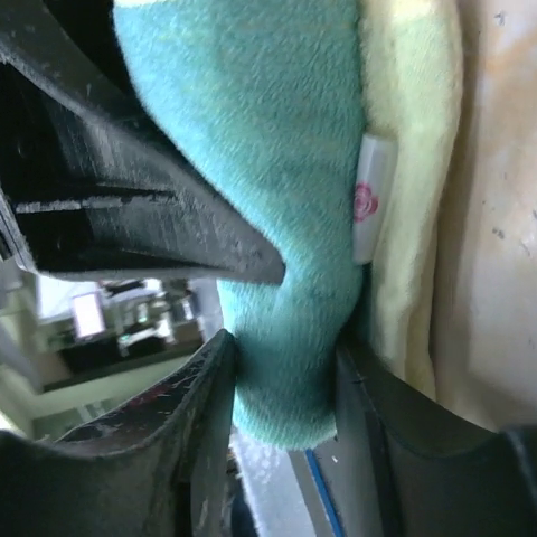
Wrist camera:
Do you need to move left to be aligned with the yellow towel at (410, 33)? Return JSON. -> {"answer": false}
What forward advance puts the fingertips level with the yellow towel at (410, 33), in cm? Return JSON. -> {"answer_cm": 1.2}
